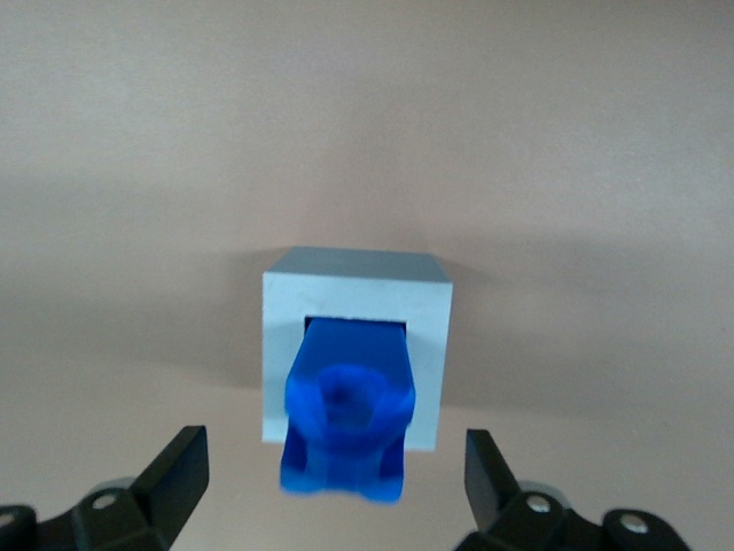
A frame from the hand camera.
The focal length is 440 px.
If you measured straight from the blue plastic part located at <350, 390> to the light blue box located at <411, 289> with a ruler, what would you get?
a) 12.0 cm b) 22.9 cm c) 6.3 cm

c

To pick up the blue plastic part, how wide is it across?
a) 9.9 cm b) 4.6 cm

b

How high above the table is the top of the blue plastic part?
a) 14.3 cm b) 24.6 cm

a

